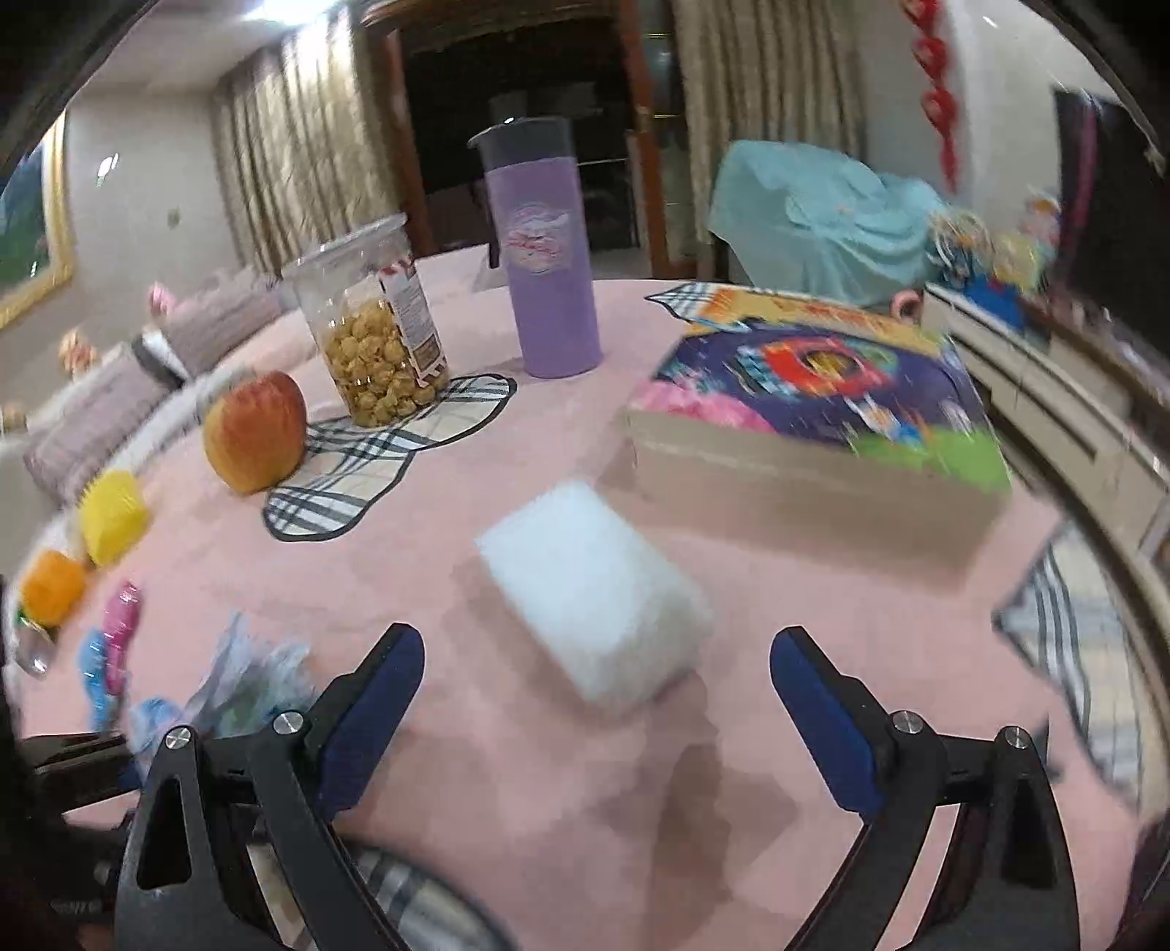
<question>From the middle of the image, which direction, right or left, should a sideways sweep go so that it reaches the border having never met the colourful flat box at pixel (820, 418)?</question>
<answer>Left</answer>
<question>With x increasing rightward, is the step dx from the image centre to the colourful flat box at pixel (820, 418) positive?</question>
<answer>Yes</answer>
